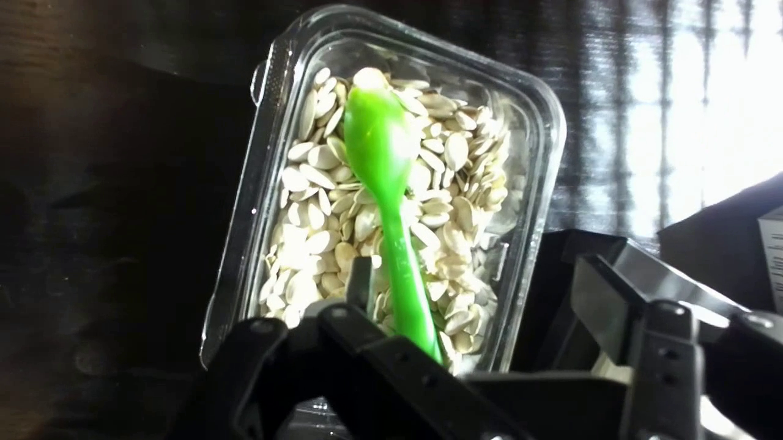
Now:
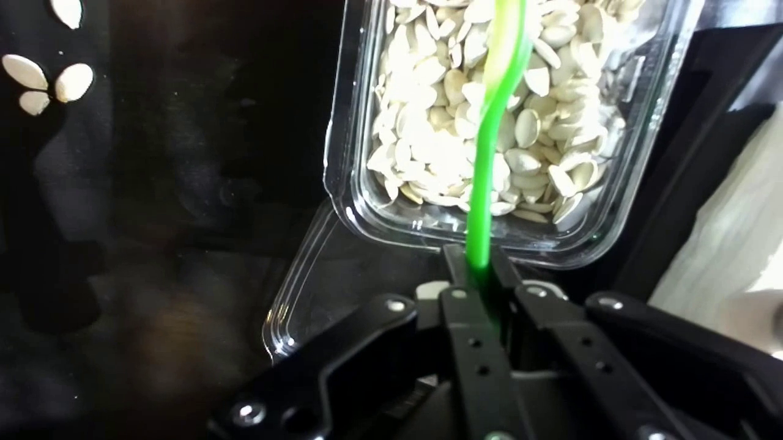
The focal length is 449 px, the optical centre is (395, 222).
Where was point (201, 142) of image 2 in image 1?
[63, 300]
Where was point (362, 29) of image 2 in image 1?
[254, 210]
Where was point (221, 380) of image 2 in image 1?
out of view
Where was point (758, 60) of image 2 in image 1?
[596, 241]
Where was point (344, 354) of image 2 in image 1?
on the gripper
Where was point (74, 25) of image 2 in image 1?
out of view
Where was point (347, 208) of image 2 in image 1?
hidden
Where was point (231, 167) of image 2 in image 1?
[96, 327]
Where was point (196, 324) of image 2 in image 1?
out of view
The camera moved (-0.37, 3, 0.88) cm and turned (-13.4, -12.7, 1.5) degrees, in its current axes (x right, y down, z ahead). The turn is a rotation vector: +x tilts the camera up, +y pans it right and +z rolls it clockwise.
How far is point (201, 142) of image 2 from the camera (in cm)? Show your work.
In image 1: (63, 300)
Lens distortion: small
With the camera's turn undone = (63, 300) rotated by (13.4, 12.7, -1.5) degrees = (201, 197)
Parallax in y = 197 - 142 = 55 px
Pixels from centre = 197 - 222 = -25 px
Depth = (focal length * move down - pixels from centre * move ahead) / parallax = (449 * 3 - (-25) * 0.88) / 55 = (1347 - (-22)) / 55 = 1369 / 55 = 24.9 cm
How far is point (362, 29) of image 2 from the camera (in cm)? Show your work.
In image 1: (254, 210)
Lens distortion: small
With the camera's turn undone = (254, 210) rotated by (13.4, 12.7, -1.5) degrees = (354, 107)
Parallax in y = 107 - 29 = 78 px
Pixels from centre = 107 - 222 = -115 px
Depth = (focal length * move down - pixels from centre * move ahead) / parallax = (449 * 3 - (-115) * 0.88) / 78 = (1347 - (-101.2)) / 78 = 1448.2 / 78 = 18.6 cm
